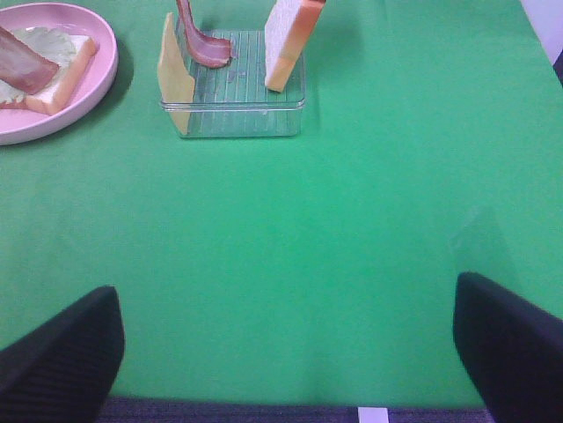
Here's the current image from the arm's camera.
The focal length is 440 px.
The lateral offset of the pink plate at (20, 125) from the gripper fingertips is 25.1 centimetres to the left.
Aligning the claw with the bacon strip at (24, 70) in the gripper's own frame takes 25.0 centimetres to the left and 3.1 centimetres up.
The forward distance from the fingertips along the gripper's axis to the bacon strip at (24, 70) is 36.3 centimetres.
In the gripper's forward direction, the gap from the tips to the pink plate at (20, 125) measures 33.9 centimetres.
